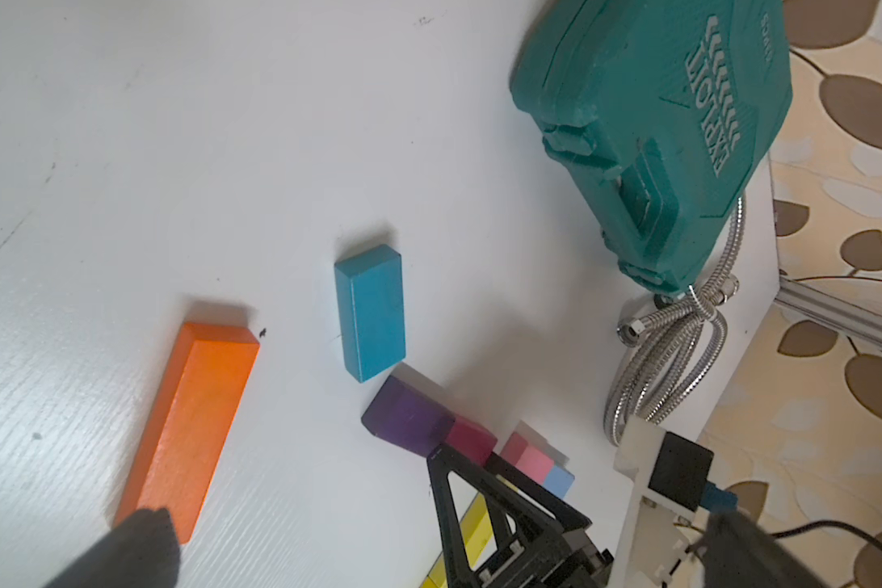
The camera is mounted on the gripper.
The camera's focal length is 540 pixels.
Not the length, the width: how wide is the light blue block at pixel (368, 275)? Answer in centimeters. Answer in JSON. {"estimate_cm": 3.2}
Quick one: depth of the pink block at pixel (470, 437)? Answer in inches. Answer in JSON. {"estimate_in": 13.5}
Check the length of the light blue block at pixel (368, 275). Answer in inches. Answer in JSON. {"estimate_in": 2.4}
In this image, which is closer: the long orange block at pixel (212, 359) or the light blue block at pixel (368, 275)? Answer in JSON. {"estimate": "long orange block"}
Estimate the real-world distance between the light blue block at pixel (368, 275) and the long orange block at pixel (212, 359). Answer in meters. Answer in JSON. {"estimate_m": 0.074}
